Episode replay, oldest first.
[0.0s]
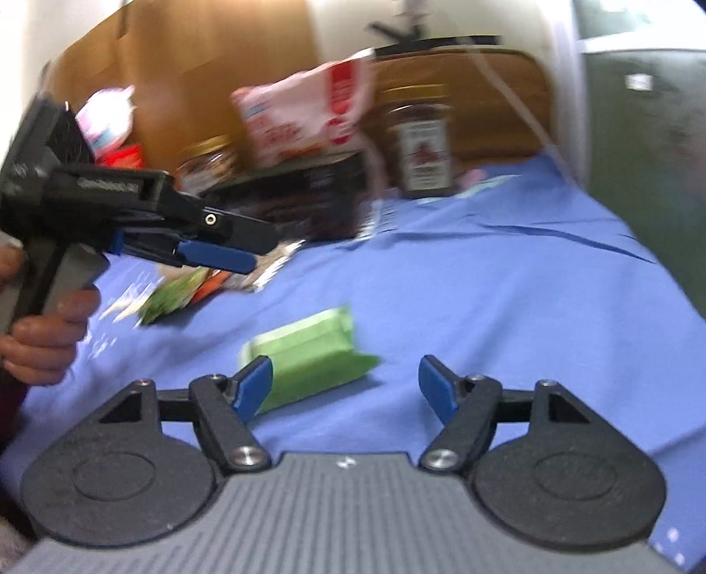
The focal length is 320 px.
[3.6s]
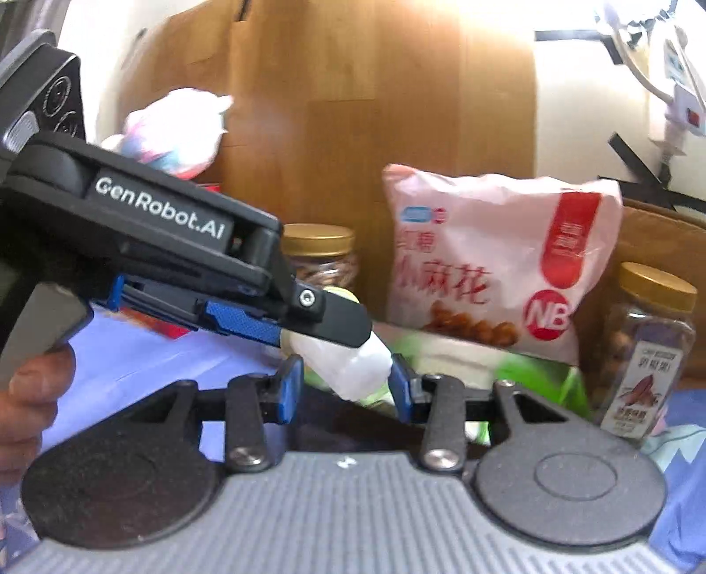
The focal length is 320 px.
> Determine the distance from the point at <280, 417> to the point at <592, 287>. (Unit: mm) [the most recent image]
approximately 269 millimeters
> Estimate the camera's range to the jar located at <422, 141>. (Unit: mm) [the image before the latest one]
approximately 397 millimeters
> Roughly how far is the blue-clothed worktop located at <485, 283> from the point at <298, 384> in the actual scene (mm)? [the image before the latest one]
approximately 153 millimeters
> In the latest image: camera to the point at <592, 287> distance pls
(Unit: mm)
approximately 221 millimeters
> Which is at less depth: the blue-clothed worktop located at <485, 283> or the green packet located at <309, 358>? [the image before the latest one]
the green packet
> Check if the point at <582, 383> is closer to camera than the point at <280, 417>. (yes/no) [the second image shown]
no
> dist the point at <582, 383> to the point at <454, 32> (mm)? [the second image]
approximately 353 millimeters
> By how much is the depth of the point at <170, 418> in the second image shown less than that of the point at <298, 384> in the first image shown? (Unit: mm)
75 millimeters
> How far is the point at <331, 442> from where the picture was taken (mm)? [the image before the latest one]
approximately 138 millimeters
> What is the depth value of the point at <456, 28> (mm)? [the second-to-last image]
approximately 387 millimeters
